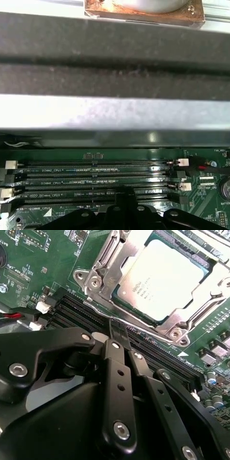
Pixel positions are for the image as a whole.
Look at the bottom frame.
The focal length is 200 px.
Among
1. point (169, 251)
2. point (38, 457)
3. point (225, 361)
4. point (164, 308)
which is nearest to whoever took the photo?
point (38, 457)

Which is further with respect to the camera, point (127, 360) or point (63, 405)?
point (127, 360)

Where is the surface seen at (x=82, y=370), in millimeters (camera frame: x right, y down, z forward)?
(-18, 14, 111)

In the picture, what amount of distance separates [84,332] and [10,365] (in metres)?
0.054

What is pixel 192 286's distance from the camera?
0.421 ft

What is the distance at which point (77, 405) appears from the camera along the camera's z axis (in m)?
0.073

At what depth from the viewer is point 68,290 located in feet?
0.500

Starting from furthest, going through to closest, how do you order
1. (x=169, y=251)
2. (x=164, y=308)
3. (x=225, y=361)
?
(x=225, y=361) → (x=164, y=308) → (x=169, y=251)

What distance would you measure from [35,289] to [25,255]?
0.026m

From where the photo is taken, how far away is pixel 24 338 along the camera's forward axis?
85 millimetres

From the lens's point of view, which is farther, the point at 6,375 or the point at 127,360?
the point at 127,360

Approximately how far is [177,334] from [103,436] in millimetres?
111

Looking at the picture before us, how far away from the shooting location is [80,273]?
0.143 metres

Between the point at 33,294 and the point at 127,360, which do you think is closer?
the point at 127,360

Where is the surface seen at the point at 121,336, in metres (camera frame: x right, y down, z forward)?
(0.004, -0.006, 0.141)

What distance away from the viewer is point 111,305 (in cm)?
15.2

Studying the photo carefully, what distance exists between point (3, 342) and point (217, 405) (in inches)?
7.33

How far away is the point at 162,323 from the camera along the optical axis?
0.148 metres

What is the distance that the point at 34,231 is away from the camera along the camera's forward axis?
0.129 m

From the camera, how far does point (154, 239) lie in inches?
4.58

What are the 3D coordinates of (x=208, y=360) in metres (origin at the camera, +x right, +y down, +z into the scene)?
(0.072, 0.012, 0.161)

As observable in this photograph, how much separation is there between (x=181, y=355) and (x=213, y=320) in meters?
0.038

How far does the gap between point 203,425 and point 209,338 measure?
0.082 metres
